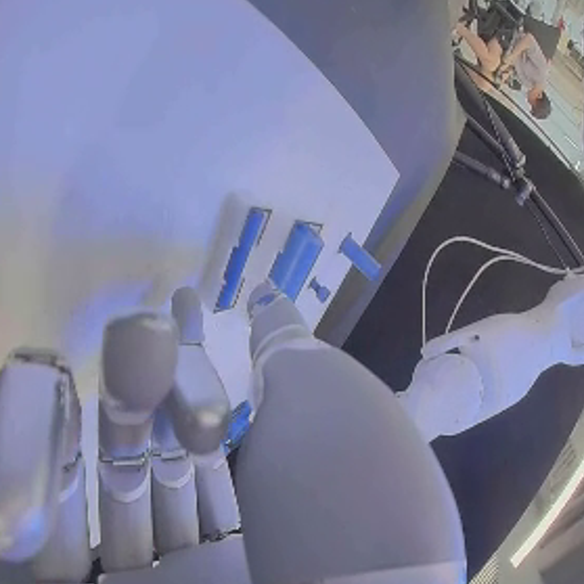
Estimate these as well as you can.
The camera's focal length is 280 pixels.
**From where this photo was taken, how far away is the spot at 111,101? (in centimetres)**
~7.2 cm

**depth from camera for the spot at 237,260
(in centimetres)**
~15.4 cm

**Identify the one closer to the camera: the spot at 135,103 or the spot at 185,252.**
the spot at 135,103

**Along the viewing direction, how far away is the spot at 262,248? (in centimetres)**
~16.5 cm

**How far is the spot at 241,170 from where the picture was taken? (in centimetres)**
~13.7 cm

**What's the distance from my viewpoint to the spot at 377,222? (in centimetres)**
~38.1 cm

